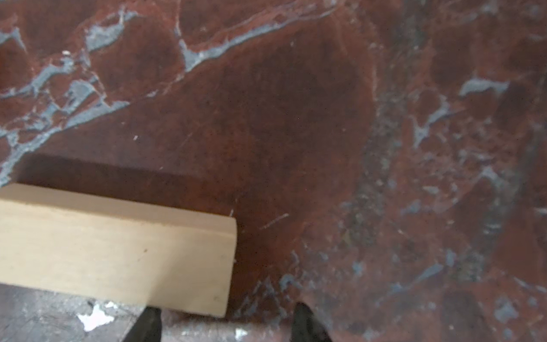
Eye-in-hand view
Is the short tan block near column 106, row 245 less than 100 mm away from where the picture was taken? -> Yes
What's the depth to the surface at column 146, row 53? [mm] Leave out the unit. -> 85
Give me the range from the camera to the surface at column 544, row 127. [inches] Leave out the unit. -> 4.3
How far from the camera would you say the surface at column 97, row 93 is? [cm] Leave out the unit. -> 8.5
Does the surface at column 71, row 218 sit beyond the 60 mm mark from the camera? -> Yes
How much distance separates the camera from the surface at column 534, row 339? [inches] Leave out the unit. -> 4.9
